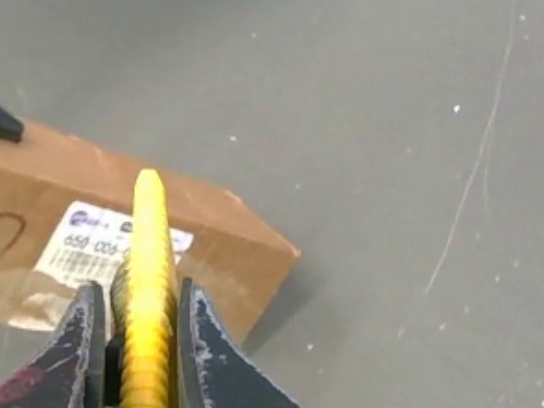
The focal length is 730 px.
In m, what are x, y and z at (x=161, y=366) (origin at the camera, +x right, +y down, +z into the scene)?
(-0.015, 0.022, 0.099)

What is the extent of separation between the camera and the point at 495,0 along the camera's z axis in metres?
0.602

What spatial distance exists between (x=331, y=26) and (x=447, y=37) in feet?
0.294

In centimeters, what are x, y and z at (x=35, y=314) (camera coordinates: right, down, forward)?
(-10.5, 4.9, 31.1)

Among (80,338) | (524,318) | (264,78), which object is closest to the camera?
(80,338)

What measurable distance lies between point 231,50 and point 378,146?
0.149 meters

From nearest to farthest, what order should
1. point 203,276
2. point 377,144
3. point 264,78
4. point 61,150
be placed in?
point 61,150 → point 203,276 → point 377,144 → point 264,78

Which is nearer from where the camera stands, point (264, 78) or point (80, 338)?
point (80, 338)

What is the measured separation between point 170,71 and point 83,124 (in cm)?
8.3

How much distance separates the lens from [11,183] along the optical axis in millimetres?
272

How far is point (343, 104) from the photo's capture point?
549mm

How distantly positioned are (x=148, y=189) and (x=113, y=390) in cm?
8.7

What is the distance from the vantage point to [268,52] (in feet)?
1.911

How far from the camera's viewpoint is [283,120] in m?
0.543

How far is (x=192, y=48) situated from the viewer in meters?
0.590

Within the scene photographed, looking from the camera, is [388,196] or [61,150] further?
[388,196]

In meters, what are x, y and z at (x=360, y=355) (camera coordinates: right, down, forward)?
(0.051, 0.090, 0.440)

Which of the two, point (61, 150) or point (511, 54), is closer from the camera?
point (61, 150)

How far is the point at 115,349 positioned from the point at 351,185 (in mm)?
413

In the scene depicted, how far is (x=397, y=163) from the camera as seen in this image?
1.696ft

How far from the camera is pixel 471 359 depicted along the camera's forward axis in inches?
17.22

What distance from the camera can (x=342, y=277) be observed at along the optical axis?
1.540ft

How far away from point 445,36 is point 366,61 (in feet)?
0.216
